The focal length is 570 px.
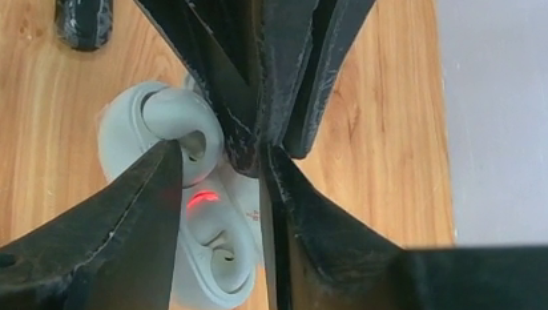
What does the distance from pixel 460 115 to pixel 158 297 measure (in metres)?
0.54

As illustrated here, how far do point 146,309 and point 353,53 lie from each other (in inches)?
18.55

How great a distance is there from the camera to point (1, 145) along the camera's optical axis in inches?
14.01

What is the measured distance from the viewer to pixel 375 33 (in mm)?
572

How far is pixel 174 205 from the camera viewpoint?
0.14 m

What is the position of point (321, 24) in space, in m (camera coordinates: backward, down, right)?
(-0.118, -0.027, 0.010)

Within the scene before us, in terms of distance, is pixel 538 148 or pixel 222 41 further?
pixel 538 148

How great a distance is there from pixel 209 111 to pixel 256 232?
0.04 meters

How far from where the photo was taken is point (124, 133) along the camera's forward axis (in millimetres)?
153

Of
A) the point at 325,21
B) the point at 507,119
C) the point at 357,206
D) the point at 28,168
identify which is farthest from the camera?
the point at 507,119

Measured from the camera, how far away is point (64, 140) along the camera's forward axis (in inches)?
14.96

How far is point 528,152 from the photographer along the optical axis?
0.55 metres

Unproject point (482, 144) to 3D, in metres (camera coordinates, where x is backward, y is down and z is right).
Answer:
(-0.584, -0.012, 0.208)

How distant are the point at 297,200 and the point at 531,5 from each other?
52.7cm

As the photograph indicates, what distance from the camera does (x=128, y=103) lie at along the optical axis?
0.15 meters

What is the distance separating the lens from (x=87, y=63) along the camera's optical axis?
39.4cm

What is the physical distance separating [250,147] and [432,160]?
0.48 meters

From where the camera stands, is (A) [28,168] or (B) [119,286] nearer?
(B) [119,286]

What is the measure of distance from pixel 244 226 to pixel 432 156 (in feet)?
1.55

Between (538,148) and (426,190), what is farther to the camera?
(426,190)

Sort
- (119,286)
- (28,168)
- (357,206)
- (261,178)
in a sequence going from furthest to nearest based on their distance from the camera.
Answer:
1. (357,206)
2. (28,168)
3. (261,178)
4. (119,286)

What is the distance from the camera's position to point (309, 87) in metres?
0.13

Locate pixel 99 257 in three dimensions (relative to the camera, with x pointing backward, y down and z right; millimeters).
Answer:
(-78, 14, -24)
